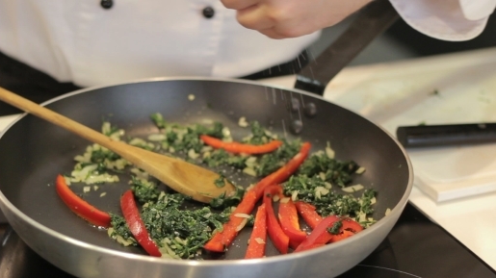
For the sliced red pepper at column 253, row 198 versus the pan rim at column 171, row 261, closer to the camera is the pan rim.
The pan rim at column 171, row 261 lies at a distance from the sliced red pepper at column 253, row 198 of about 16.8cm.
